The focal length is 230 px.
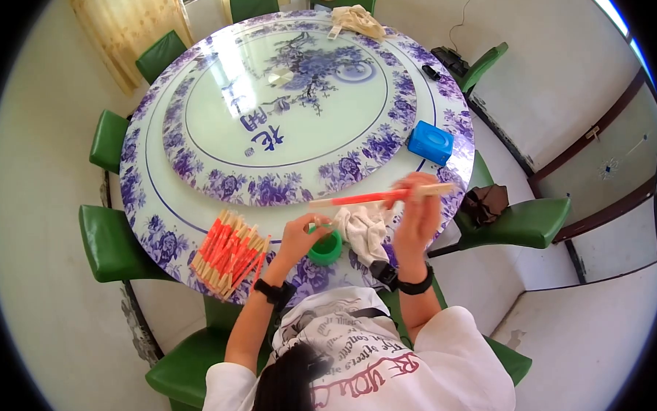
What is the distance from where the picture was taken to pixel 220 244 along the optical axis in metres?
0.61

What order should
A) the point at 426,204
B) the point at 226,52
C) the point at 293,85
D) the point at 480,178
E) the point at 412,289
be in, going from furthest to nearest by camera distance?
the point at 226,52 > the point at 480,178 > the point at 293,85 > the point at 412,289 > the point at 426,204

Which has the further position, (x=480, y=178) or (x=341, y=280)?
(x=480, y=178)

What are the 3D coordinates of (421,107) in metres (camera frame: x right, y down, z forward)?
(0.380, -0.400, 0.807)

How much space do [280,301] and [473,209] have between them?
97.2 cm

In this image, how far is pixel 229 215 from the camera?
640 mm

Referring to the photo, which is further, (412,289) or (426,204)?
(412,289)

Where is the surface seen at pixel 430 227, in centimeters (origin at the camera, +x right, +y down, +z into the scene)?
(12.0, 2.6, 24.7)

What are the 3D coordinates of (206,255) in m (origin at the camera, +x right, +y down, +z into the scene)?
(-0.367, 0.152, 0.600)

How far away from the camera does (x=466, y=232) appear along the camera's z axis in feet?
3.25

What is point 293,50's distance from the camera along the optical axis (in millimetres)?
889

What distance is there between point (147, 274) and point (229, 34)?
224.6cm

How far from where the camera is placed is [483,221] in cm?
92.9

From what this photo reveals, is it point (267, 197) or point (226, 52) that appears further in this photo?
point (226, 52)

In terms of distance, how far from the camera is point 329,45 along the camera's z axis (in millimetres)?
912

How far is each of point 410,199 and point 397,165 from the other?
0.51 metres

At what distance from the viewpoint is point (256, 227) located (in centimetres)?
63.1

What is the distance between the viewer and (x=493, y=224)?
89.3 centimetres

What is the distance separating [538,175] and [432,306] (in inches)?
83.15

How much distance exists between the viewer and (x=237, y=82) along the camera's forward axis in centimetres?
201.2

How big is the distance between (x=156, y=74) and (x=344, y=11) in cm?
133.3

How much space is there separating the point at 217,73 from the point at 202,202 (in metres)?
2.08

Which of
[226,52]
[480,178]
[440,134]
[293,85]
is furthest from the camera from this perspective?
[226,52]
